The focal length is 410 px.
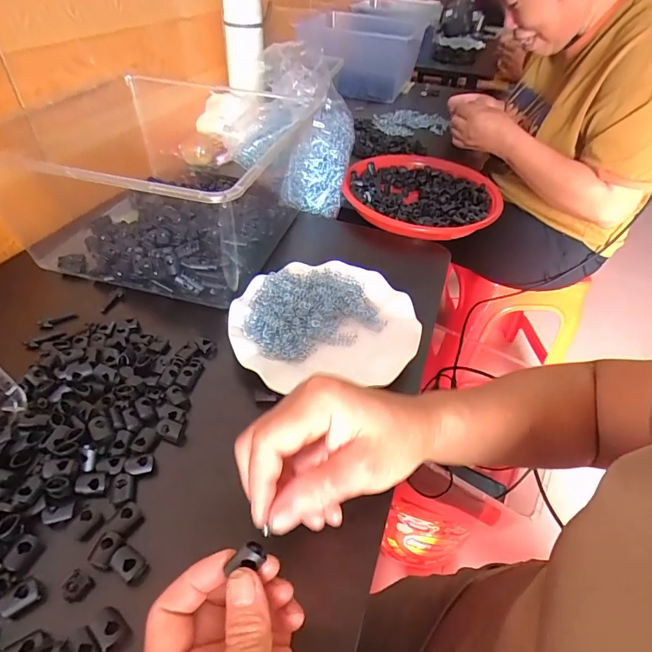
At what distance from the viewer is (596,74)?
0.681 metres

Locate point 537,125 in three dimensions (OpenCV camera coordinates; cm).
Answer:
(41.3, -39.1, 80.3)

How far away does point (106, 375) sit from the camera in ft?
1.150

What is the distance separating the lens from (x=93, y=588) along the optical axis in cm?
25.6

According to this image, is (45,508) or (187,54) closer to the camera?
(45,508)

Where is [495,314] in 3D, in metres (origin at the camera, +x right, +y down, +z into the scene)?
(0.436, -0.031, 1.059)

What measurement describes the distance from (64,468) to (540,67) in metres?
1.013

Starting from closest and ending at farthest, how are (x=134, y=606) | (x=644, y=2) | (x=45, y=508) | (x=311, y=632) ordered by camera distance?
(x=134, y=606) < (x=45, y=508) < (x=311, y=632) < (x=644, y=2)

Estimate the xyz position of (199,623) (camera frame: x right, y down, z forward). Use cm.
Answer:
(-6.4, 15.0, 20.7)

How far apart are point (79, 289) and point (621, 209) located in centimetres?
85.4

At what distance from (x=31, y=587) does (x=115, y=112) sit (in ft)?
1.894

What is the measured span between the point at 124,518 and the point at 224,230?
286 millimetres

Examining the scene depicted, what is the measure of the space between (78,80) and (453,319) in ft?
3.161

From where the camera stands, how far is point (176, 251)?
42.3 cm

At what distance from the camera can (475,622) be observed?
1.060 ft

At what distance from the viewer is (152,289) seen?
44.7cm

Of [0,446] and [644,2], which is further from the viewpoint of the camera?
[644,2]

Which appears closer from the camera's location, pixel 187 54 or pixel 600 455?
pixel 600 455

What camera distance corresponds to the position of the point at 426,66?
4.697 ft

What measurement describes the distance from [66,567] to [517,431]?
31.8 cm

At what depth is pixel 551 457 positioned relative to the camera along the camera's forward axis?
1.089 ft

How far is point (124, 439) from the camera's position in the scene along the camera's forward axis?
0.318 metres

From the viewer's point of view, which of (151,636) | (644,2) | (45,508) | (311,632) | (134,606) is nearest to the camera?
(151,636)
